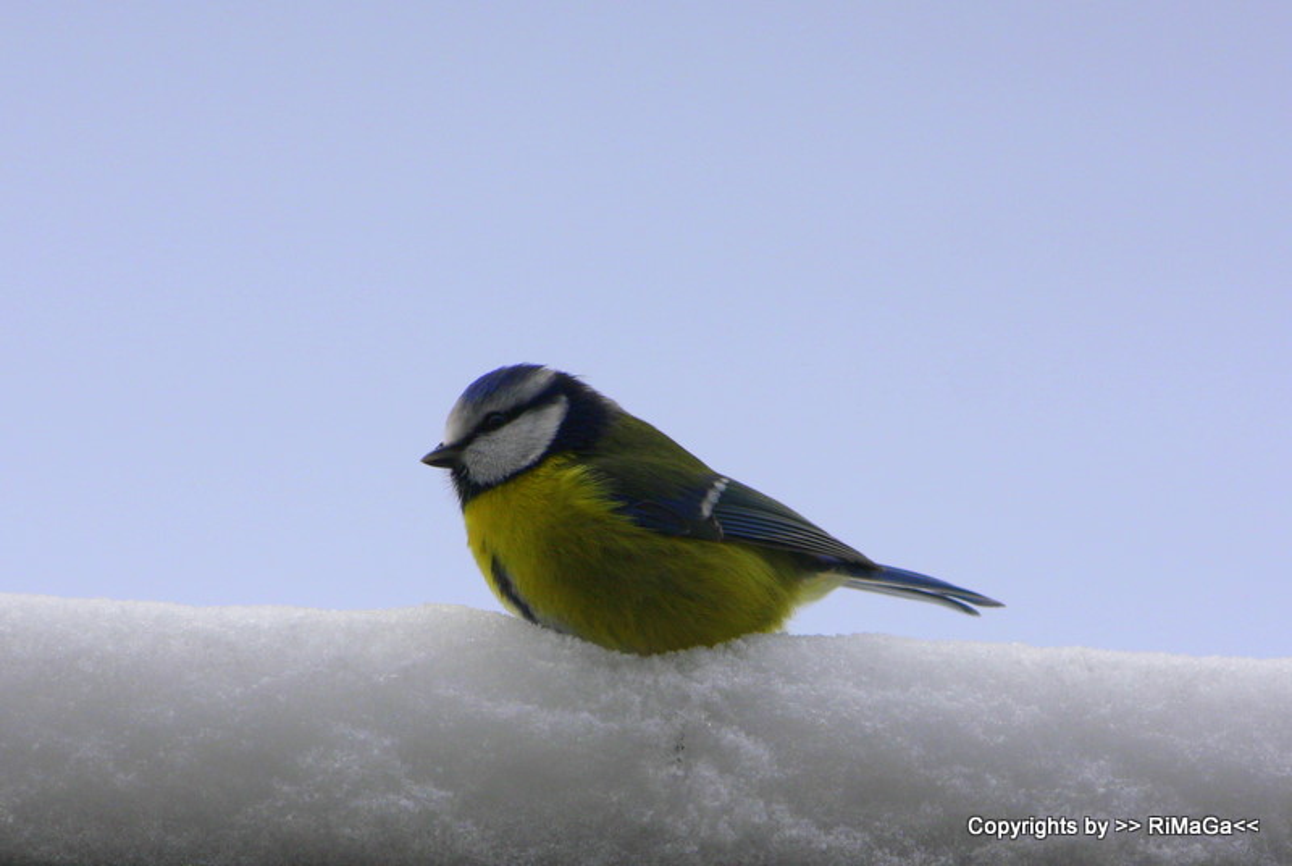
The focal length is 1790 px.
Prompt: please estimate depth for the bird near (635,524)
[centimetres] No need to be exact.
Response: About 33 cm from the camera.

